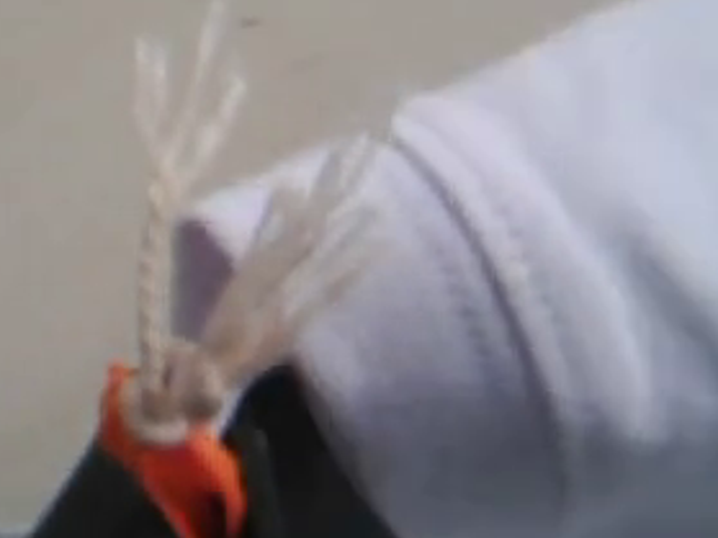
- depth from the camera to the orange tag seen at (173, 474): 4 inches
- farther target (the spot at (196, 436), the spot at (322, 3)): The spot at (322, 3)
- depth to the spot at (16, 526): 10 inches
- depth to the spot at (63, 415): 11 inches
